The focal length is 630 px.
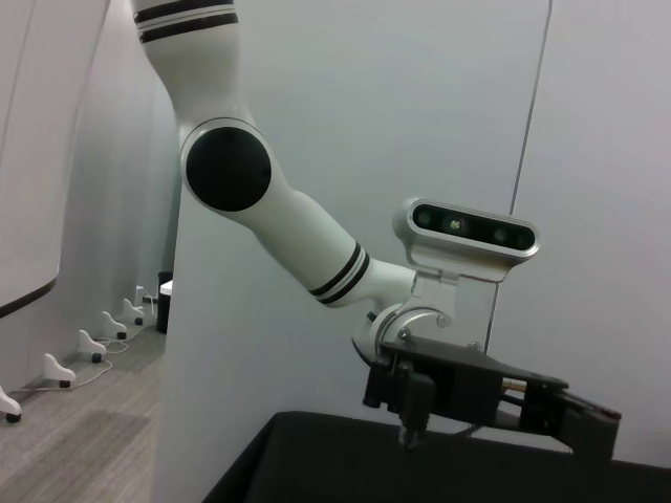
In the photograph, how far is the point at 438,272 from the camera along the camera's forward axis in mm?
485

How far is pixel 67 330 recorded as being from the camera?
2.689 meters

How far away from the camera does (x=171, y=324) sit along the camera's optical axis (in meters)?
0.765

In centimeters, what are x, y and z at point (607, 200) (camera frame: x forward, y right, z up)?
(72.8, 30.1, 6.0)

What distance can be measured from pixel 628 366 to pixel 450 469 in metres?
0.248

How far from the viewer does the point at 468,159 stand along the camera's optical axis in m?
0.725

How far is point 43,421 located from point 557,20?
6.651 feet

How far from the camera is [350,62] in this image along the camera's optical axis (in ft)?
2.341

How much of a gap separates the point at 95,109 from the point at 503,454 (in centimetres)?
241.6

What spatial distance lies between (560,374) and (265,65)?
496 millimetres

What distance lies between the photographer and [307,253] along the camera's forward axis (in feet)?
1.547

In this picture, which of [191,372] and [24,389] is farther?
[24,389]

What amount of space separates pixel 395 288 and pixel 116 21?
104.99 inches

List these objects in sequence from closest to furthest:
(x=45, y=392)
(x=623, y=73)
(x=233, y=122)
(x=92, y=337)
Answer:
1. (x=233, y=122)
2. (x=623, y=73)
3. (x=45, y=392)
4. (x=92, y=337)

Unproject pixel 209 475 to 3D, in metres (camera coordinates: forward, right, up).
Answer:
(0.784, -0.164, -0.273)

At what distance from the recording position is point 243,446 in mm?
771

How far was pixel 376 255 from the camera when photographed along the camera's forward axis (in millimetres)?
743

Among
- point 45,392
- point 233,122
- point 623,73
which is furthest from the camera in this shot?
point 45,392

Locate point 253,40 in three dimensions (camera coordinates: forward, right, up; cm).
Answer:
(71.3, -10.0, 23.8)

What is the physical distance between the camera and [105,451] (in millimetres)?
1981

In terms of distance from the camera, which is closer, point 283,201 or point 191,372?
point 283,201

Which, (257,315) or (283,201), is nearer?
(283,201)

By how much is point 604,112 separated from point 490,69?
136 millimetres
